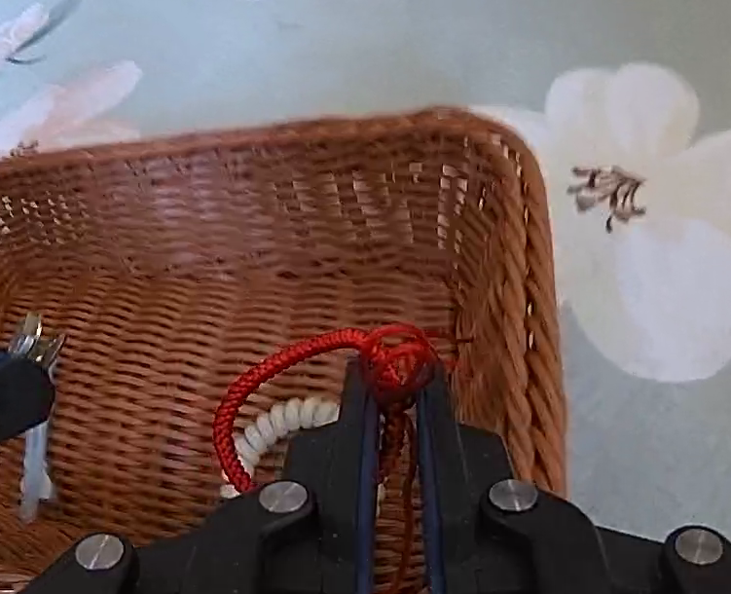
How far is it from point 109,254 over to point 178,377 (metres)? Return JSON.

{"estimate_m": 0.080}

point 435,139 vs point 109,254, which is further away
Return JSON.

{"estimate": "point 109,254"}

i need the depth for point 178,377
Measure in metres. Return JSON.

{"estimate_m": 0.219}

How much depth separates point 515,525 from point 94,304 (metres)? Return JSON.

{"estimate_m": 0.180}

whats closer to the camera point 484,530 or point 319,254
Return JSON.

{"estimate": "point 484,530"}

